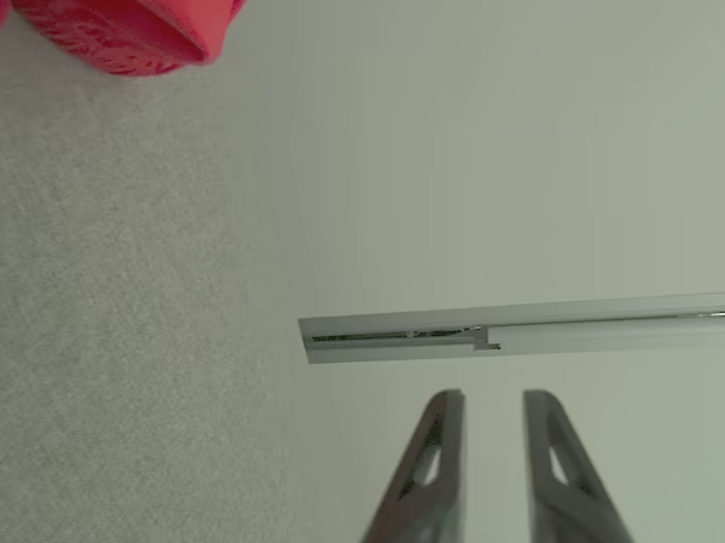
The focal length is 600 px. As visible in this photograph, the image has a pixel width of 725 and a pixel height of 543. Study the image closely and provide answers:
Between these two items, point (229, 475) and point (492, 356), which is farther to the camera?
point (492, 356)

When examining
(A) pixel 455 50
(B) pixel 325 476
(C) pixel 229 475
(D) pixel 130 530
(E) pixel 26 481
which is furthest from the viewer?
(A) pixel 455 50

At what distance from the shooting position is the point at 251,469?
322mm

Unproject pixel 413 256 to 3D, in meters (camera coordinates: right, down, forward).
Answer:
(0.064, -0.020, 0.750)

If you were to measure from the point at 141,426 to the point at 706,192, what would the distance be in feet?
2.133

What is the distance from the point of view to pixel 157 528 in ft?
0.776

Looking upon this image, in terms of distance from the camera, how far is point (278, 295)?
0.421 metres

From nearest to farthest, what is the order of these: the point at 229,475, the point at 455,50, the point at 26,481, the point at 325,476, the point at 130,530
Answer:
the point at 26,481, the point at 130,530, the point at 229,475, the point at 325,476, the point at 455,50

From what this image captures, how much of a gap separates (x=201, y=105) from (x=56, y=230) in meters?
0.146

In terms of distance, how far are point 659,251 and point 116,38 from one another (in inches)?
25.04

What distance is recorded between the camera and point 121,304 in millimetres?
244

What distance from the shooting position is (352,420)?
83.1cm

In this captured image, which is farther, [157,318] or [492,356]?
[492,356]

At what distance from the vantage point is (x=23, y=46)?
21.9 centimetres

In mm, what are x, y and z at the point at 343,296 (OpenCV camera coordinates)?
(-22, 32, 789)

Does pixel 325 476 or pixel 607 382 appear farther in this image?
pixel 607 382

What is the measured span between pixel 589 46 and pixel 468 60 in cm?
12.8

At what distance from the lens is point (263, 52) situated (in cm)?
69.9

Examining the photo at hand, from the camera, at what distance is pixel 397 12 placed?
657mm

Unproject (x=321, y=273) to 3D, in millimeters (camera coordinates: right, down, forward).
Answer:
(-48, 3, 783)

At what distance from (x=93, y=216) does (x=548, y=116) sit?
1.767 feet

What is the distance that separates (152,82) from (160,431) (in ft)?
0.495

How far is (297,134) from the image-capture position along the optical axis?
72.5 cm
